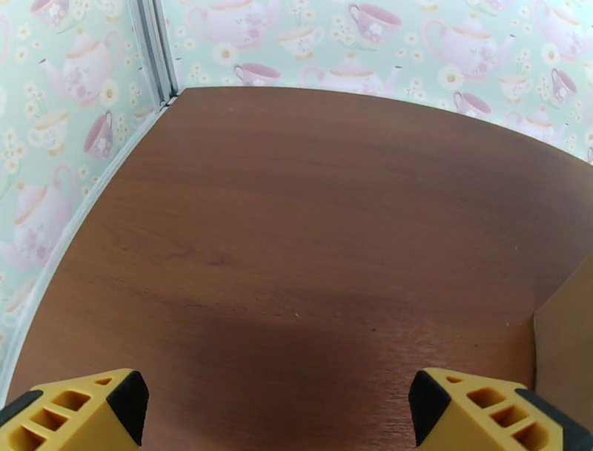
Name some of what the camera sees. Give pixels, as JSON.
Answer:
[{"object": "box", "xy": [567, 341]}]

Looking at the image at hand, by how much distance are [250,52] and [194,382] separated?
40.4cm

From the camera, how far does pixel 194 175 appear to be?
0.275m

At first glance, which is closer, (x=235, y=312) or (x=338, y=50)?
(x=235, y=312)

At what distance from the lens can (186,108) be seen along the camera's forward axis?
14.05 inches

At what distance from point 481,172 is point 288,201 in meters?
0.206

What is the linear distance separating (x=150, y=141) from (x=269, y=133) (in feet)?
0.441

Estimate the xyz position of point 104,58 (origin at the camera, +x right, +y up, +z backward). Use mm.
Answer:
(-222, 219, -294)

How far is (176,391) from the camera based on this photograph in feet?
0.525

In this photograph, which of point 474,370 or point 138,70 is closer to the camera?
point 474,370

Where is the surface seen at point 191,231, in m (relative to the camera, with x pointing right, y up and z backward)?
(-0.068, 0.001, -0.234)

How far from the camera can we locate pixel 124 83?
1.141ft

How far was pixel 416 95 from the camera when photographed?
0.379 meters

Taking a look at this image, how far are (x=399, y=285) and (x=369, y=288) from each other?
22mm

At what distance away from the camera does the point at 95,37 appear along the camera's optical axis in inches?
10.45

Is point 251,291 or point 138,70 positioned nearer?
point 251,291

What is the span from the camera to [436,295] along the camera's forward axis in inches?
7.53

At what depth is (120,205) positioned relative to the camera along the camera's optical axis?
258mm
